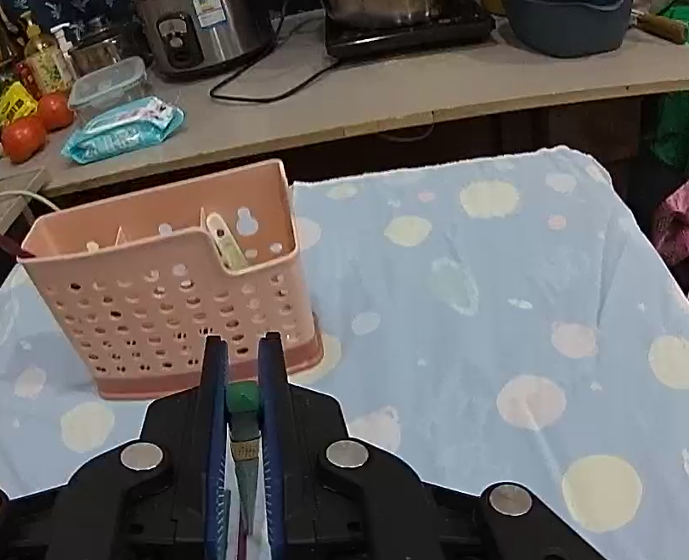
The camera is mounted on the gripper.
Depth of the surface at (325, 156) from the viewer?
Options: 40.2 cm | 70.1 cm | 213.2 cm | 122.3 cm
70.1 cm

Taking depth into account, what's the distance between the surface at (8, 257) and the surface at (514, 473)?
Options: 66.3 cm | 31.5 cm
66.3 cm

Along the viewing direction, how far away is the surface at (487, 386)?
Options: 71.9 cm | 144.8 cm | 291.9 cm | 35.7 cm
35.7 cm

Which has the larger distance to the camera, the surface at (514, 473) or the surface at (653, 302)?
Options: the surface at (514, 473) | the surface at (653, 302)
the surface at (653, 302)

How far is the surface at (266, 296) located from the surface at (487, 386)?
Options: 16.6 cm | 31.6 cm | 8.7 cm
16.6 cm

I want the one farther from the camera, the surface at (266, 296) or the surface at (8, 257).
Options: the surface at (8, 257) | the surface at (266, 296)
the surface at (8, 257)

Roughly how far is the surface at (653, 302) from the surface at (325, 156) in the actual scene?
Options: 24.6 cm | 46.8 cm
46.8 cm

